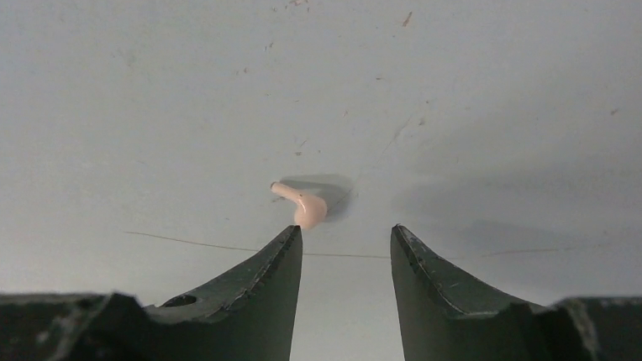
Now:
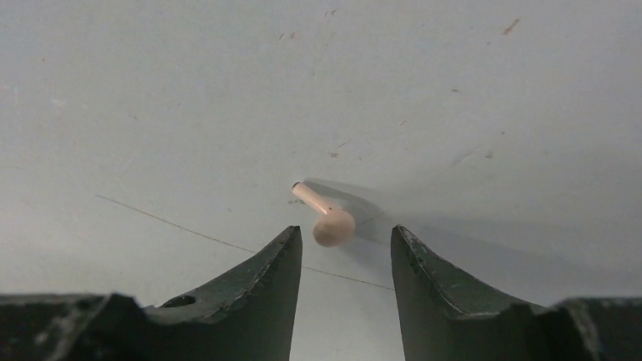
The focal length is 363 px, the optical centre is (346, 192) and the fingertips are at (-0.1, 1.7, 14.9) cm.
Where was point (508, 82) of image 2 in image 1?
[419, 61]
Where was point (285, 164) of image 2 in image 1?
[263, 170]
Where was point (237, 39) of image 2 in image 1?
[206, 84]
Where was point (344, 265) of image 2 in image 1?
[328, 244]
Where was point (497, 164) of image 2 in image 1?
[430, 128]
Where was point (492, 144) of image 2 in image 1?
[422, 113]
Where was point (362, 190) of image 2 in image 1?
[327, 177]
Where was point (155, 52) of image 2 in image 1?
[148, 109]
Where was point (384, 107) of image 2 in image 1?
[327, 106]
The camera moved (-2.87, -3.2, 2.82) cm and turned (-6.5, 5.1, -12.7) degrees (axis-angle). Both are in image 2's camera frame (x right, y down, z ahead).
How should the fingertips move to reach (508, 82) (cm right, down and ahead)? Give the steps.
Same point in image 1: (419, 61)
Lens distortion: small
Corrected for the turn = (419, 61) rotated by (6.5, -5.1, 12.7) degrees = (421, 32)
Parallax in x = 421 - 508 = -87 px
Pixels from centre = 421 - 346 = 75 px
Depth = (focal length * move right - pixels from centre * move ahead) / parallax = (363 * (-2.87) - 75 * 2.82) / (-87) = (-1041.81 - 211.5) / (-87) = -1253.31 / (-87) = 14.4 cm
Right of the camera = (x - centre x) * depth / focal length = (508 - 346) * 14.4 / 363 = 6.4 cm
Down from the camera = (y - centre y) * depth / focal length = (82 - 192) * 14.4 / 363 = -4.4 cm
From the fingertips = (right, down, depth) - fingertips = (6.4, -4.4, 14.4) - (-0.1, 1.7, 14.9) = (6.5, -6.1, -0.5) cm
Between the fingers? no
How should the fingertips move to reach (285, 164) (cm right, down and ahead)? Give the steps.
Same point in image 1: (263, 170)
Lens distortion: small
Corrected for the turn = (263, 170) rotated by (6.5, -5.1, 12.7) degrees = (239, 105)
Parallax in y = 105 - 164 = -59 px
Pixels from centre = 105 - 192 = -87 px
Depth = (focal length * move down - pixels from centre * move ahead) / parallax = (363 * (-3.2) - (-87) * 2.82) / (-59) = (-1161.6 - (-245.34)) / (-59) = -916.26 / (-59) = 15.5 cm
Right of the camera = (x - centre x) * depth / focal length = (285 - 346) * 15.5 / 363 = -2.6 cm
Down from the camera = (y - centre y) * depth / focal length = (164 - 192) * 15.5 / 363 = -1.2 cm
From the fingertips = (right, down, depth) - fingertips = (-2.6, -1.2, 15.5) - (-0.1, 1.7, 14.9) = (-2.5, -2.9, 0.6) cm
Between the fingers? no
